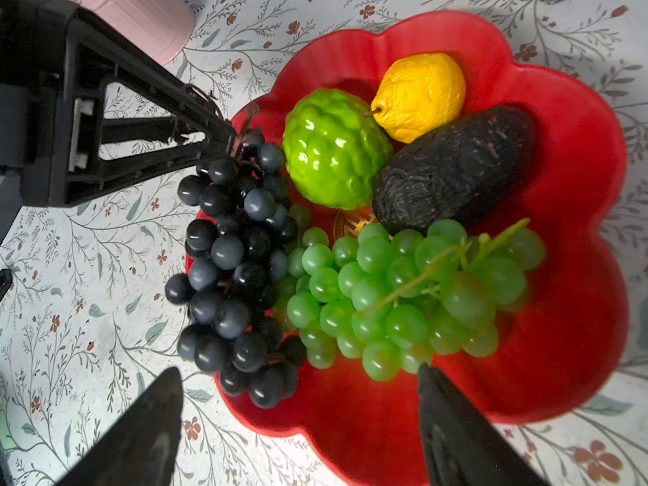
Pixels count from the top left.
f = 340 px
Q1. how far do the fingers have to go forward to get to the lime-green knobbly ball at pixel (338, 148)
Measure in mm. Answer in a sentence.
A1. The approach depth from the fingertips to the lime-green knobbly ball at pixel (338, 148) is about 126 millimetres.

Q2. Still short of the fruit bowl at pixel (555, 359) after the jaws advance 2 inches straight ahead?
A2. No

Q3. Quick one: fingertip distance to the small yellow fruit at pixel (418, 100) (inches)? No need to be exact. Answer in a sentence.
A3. Measured at the fingertips, my distance to the small yellow fruit at pixel (418, 100) is 6 inches.

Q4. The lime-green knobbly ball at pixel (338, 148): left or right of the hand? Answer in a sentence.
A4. In the photo, the lime-green knobbly ball at pixel (338, 148) is found to the right of the gripper.

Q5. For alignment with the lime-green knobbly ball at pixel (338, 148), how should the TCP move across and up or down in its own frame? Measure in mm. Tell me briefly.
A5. It's 23 millimetres right and 21 millimetres up.

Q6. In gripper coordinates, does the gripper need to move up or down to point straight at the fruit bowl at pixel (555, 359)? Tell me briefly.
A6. Go down.

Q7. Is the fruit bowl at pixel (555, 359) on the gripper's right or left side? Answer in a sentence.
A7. Aligning the TCP with the fruit bowl at pixel (555, 359) requires a shift to the right.

